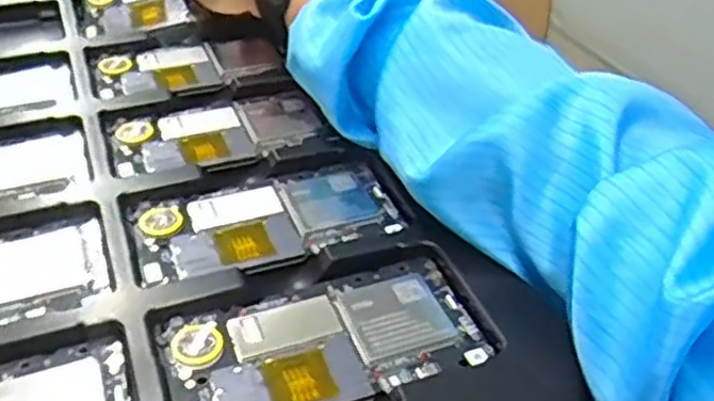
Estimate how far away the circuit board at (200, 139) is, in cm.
41.8
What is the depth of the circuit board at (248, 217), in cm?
36.4
